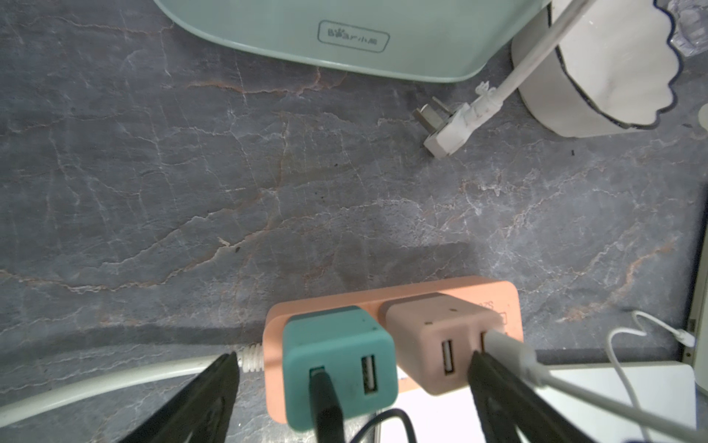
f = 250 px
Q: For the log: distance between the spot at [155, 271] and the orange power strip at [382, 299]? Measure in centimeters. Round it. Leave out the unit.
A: 13
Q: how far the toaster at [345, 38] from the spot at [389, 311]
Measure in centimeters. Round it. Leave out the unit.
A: 14
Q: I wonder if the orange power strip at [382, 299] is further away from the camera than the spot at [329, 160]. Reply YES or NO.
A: NO
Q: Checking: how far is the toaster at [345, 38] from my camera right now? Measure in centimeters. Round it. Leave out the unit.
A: 14
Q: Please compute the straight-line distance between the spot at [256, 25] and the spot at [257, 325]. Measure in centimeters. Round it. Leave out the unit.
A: 15
